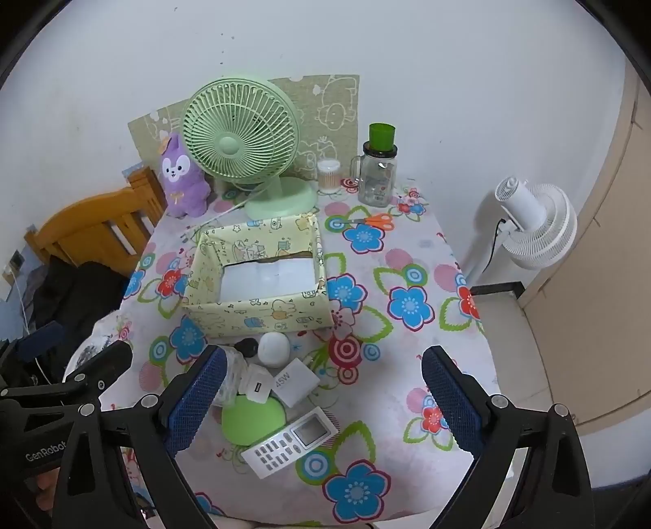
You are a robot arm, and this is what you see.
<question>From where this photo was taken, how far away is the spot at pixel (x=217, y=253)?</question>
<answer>41.4 centimetres</answer>
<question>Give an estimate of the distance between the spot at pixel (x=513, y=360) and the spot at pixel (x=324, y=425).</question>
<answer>122.9 centimetres</answer>
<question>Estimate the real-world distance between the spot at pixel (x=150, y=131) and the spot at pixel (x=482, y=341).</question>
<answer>86.2 centimetres</answer>
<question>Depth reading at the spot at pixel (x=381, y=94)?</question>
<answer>45.0 centimetres</answer>
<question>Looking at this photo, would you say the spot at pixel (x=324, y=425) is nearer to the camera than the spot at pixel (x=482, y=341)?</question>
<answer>Yes</answer>
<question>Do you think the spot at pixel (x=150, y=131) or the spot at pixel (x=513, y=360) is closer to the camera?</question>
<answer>The spot at pixel (x=150, y=131)</answer>
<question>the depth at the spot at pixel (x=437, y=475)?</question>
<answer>22.8 centimetres</answer>
